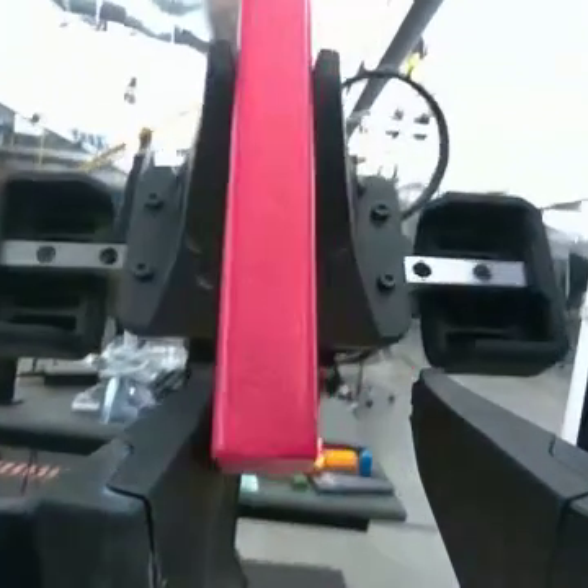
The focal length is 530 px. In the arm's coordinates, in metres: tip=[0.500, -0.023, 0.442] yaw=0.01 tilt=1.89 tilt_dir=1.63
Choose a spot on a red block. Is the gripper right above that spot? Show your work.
Red block: at (265, 397)
Where the gripper would land: (321, 391)
Gap right in the image ≈ -0.012 m
Gap up in the image ≈ -0.029 m
Image right, in the arm's axes = (cos(yaw), sin(yaw)) = (cos(0.01), sin(0.01)) = (1.000, 0.010)
Image up, in the arm's axes = (-sin(yaw), cos(yaw)) = (-0.010, 1.000)
Move = gap right × image right + gap up × image up = -0.012 × (1.000, 0.010) + (-0.029) × (-0.010, 1.000) = (-0.012, -0.029) m
Goal = tip + move = (0.500, -0.023) + (-0.012, -0.029) = (0.488, -0.052) m
Length of the move = √((-0.012)² + (-0.029)²) = 0.031 m
Lined up (within 0.02 m)? 0.031 ≥ 0.02, so no
